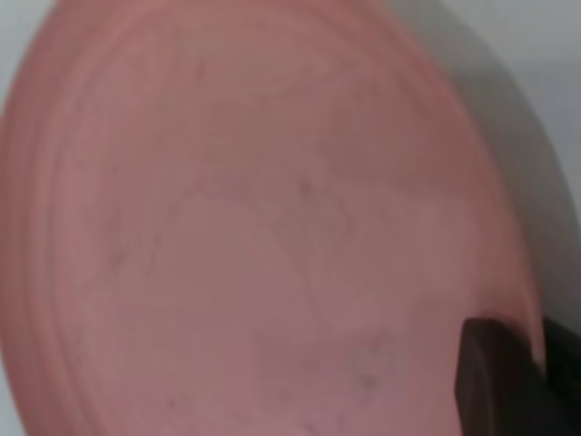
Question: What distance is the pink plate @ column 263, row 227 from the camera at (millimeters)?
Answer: 156

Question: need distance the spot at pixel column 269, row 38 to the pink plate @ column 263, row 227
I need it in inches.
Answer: 2.0

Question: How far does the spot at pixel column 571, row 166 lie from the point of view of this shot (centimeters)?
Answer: 11.4

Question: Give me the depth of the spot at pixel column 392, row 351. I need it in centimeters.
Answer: 13.8

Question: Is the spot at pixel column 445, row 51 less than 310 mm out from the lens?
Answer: yes

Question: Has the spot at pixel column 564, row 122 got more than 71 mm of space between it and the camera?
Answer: yes

